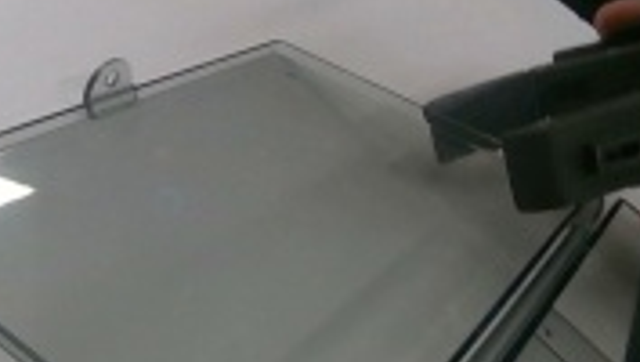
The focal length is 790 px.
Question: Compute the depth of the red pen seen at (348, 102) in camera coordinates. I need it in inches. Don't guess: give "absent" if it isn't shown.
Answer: absent

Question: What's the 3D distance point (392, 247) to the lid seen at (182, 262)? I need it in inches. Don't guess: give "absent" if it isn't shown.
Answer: 3.2 in.

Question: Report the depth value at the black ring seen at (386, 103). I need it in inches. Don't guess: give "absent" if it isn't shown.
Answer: absent

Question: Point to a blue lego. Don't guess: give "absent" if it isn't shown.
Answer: absent

